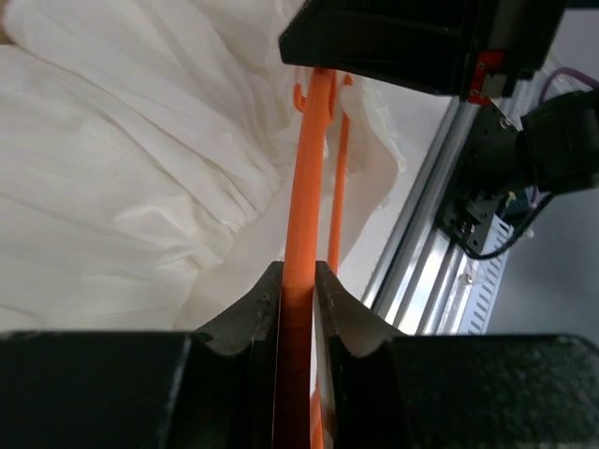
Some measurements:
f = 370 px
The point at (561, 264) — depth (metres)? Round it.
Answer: 0.50 metres.
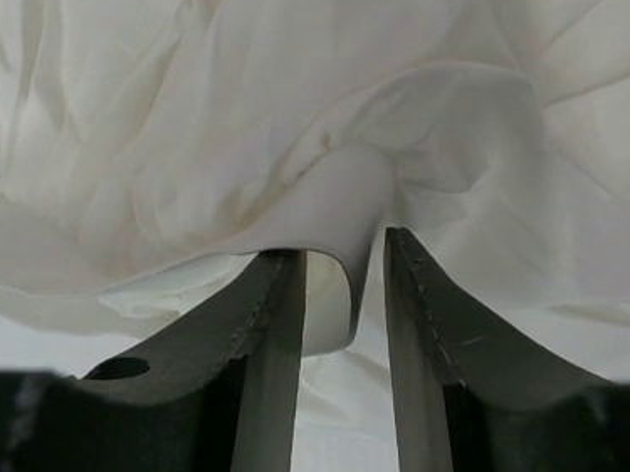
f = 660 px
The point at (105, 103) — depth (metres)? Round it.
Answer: 0.21 metres.
